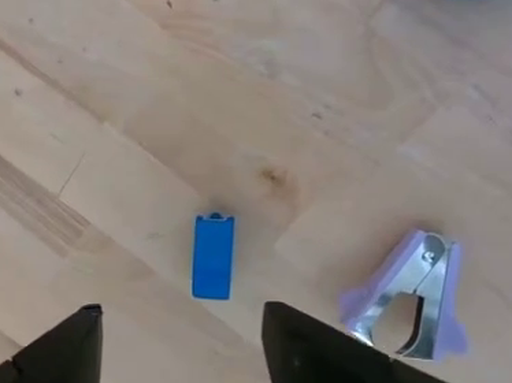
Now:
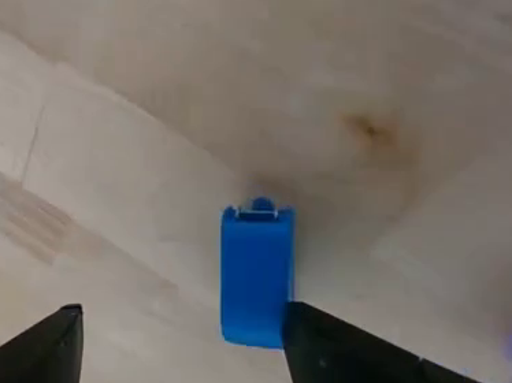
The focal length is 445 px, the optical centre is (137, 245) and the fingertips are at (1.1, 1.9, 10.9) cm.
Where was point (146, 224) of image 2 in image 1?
[140, 227]
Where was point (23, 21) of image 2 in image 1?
[90, 97]
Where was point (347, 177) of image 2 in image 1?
[260, 203]
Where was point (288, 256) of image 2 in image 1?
[231, 245]
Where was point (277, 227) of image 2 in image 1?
[226, 226]
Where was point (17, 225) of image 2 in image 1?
[44, 225]
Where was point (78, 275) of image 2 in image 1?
[86, 266]
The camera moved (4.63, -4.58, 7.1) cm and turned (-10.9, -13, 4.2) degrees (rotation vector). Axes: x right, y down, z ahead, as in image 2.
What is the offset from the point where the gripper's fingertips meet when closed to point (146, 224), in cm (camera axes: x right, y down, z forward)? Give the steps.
Match in image 1: (140, 227)
Lens distortion: small
Corrected for the turn = (140, 227) rotated by (10.9, 13, -4.2) degrees = (240, 134)
Parallax in x = 240 - 146 = 94 px
Pixels from centre = 240 - 137 = 103 px
Depth = (focal length · move right - pixels from centre · move ahead) / parallax = (445 · 4.63 - 103 · 7.1) / 94 = (2060.35 - 731.3) / 94 = 1329.05 / 94 = 14.1 cm
Right of the camera = (x - centre x) · depth / focal length = (146 - 137) · 14.1 / 445 = 0.3 cm
Down from the camera = (y - centre y) · depth / focal length = (224 - 245) · 14.1 / 445 = -0.7 cm
Offset = (right, down, depth) - fingertips = (0.3, -0.7, 14.1) - (1.1, 1.9, 10.9) = (-0.8, -2.6, 3.2) cm
If I closed now, would that point be between the fingertips? no
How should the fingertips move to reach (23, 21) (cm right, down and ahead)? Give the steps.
Match in image 1: (90, 97)
Lens distortion: small
Corrected for the turn = (90, 97) rotated by (10.9, 13, -4.2) degrees = (177, -4)
Parallax in x = 177 - 23 = 154 px
Pixels from centre = 177 - 137 = 40 px
Depth = (focal length · move right - pixels from centre · move ahead) / parallax = (445 · 4.63 - 40 · 7.1) / 154 = (2060.35 - 284) / 154 = 1776.35 / 154 = 11.5 cm
Right of the camera = (x - centre x) · depth / focal length = (23 - 137) · 11.5 / 445 = -2.9 cm
Down from the camera = (y - centre y) · depth / focal length = (21 - 245) · 11.5 / 445 = -5.8 cm
Offset = (right, down, depth) - fingertips = (-2.9, -5.8, 11.5) - (1.1, 1.9, 10.9) = (-4.0, -7.7, 0.6) cm
If I closed now, would that point be between the fingertips? no
